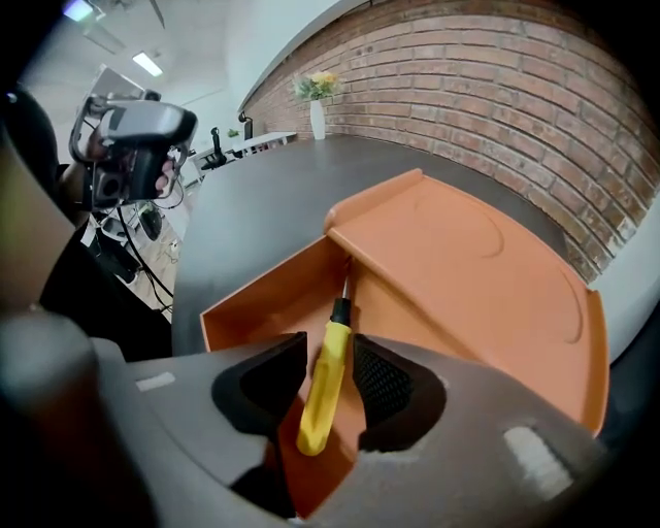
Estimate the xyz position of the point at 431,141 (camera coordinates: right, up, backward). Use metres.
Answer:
(0.375, 0.443, -0.440)

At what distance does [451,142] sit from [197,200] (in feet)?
2.88

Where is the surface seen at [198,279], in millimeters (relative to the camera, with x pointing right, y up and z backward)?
(-195, -29, -187)

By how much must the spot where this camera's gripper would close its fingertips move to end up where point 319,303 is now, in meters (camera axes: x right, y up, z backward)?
(-0.005, 0.011, -0.040)

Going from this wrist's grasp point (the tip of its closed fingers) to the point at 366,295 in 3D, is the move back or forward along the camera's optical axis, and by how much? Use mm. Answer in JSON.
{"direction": "forward", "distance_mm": 40}

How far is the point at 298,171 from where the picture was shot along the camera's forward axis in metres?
0.40

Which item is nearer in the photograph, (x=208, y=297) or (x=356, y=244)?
(x=356, y=244)

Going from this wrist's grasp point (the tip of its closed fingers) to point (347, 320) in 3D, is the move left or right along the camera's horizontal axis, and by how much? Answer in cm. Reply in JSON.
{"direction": "right", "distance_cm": 1.9}

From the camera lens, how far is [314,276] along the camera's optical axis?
144 millimetres

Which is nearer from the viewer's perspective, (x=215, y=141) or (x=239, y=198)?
(x=239, y=198)

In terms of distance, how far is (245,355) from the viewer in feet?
0.18

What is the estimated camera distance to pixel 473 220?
0.349 ft

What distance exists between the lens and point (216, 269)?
0.20 metres

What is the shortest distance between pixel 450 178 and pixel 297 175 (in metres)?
0.40

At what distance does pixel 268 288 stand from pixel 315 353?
0.07 m

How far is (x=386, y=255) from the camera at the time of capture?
96 millimetres

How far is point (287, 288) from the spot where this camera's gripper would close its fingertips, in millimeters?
48

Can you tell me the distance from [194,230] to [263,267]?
247 mm

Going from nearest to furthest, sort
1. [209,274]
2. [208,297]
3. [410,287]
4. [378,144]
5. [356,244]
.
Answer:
[410,287] < [356,244] < [208,297] < [209,274] < [378,144]

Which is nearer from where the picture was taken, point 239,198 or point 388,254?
point 388,254

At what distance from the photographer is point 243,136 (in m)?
1.86

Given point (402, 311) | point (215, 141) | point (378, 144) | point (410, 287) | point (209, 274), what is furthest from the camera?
point (215, 141)

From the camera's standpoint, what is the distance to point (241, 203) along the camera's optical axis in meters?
0.32

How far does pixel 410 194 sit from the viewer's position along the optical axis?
0.13 meters

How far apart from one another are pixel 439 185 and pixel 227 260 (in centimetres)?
29.0

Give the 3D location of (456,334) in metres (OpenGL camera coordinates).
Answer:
(0.063, -0.038, -0.062)

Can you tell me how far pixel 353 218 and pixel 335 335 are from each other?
89 millimetres
